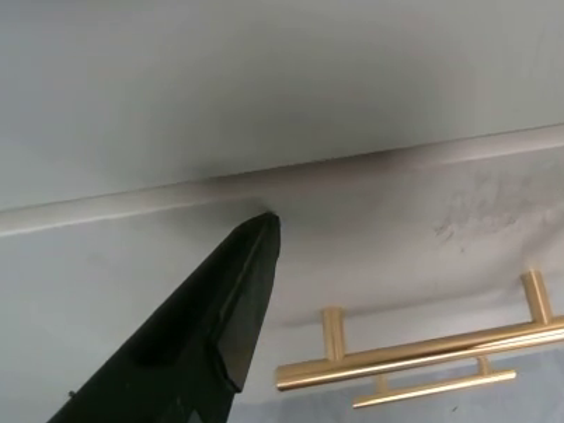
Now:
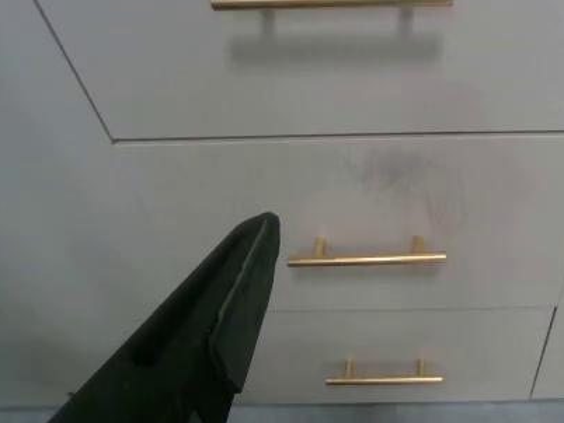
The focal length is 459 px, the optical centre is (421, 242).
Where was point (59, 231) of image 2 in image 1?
out of view
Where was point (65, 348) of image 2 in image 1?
out of view
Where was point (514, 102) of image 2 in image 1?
out of view
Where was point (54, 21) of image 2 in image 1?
out of view
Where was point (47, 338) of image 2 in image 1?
out of view
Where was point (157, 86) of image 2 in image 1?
out of view
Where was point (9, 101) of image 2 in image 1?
out of view
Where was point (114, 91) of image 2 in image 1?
out of view
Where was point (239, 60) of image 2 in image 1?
out of view
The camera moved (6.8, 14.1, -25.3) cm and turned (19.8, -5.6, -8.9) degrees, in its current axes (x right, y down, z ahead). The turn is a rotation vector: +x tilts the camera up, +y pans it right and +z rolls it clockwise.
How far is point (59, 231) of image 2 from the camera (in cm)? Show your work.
In image 1: out of view, so can't triangulate
Depth by eye ≈ 39.8 cm
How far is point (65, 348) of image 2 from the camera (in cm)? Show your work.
In image 1: out of view, so can't triangulate
Depth by eye ≈ 53.5 cm
